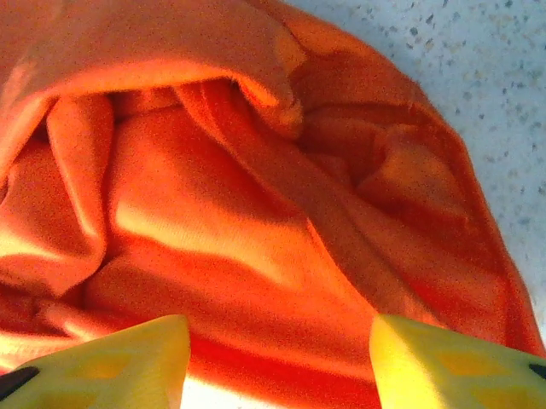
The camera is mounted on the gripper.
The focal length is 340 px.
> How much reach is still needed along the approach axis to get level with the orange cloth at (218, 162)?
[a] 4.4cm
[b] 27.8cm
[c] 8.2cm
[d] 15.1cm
a
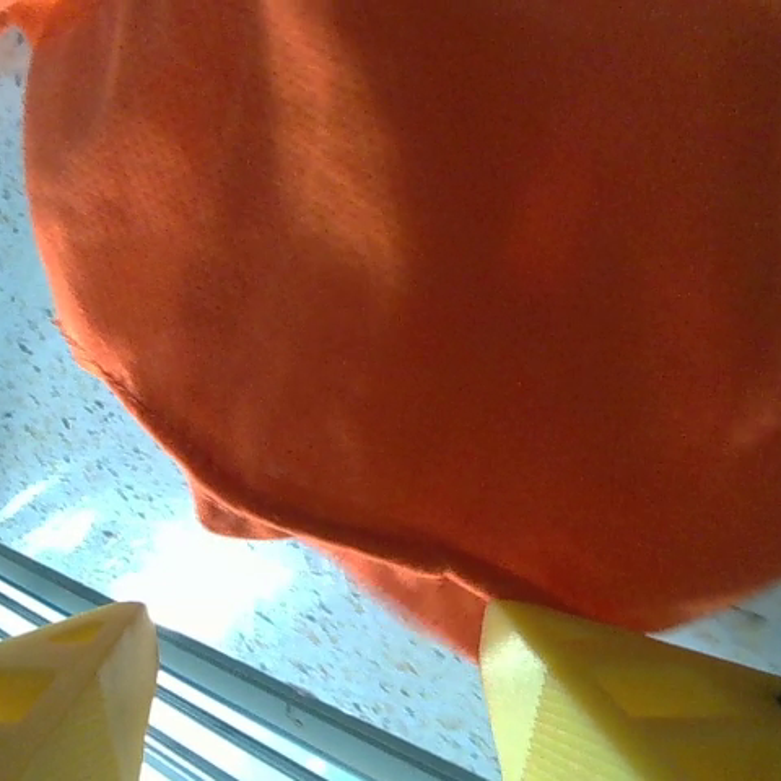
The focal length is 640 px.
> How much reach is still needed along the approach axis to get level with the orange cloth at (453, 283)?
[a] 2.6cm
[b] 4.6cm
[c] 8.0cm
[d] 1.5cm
d
